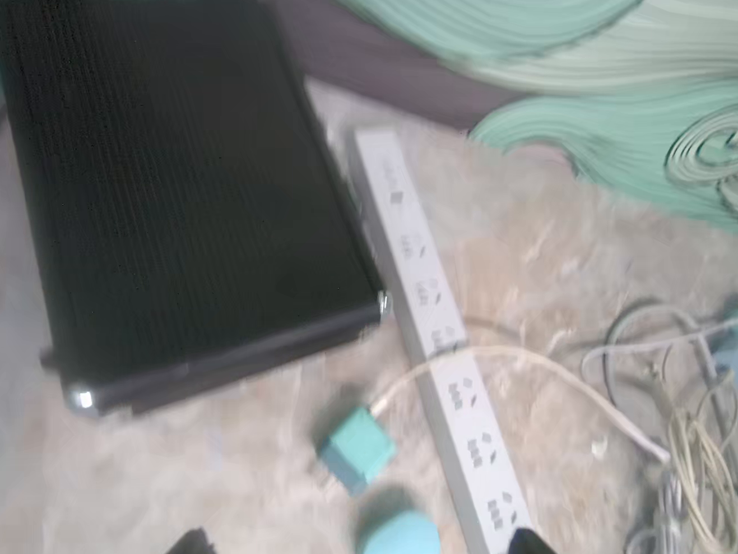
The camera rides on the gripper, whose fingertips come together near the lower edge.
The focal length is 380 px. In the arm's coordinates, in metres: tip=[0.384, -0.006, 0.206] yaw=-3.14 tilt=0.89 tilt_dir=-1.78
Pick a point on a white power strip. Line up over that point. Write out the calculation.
White power strip: at (486, 492)
Spot straight below the gripper: (287, 512)
Gap right in the image ≈ 0.147 m
Gap up in the image ≈ 0.013 m
Image right, in the arm's axes = (cos(yaw), sin(yaw)) = (cos(-3.14), sin(-3.14)) = (-1.000, -0.002)
Image up, in the arm's axes = (-sin(yaw), cos(yaw)) = (0.002, -1.000)
Move = gap right * image right + gap up * image up = 0.147 * (-1.000, -0.002) + 0.013 * (0.002, -1.000) = (-0.147, -0.013) m
Target = tip + move = (0.384, -0.006) + (-0.147, -0.013) = (0.237, -0.019) m
Length of the move = sqrt((-0.147)^2 + (-0.013)^2) = 0.148 m
Lined up already (within 0.02 m)? 0.148 >= 0.02, so no
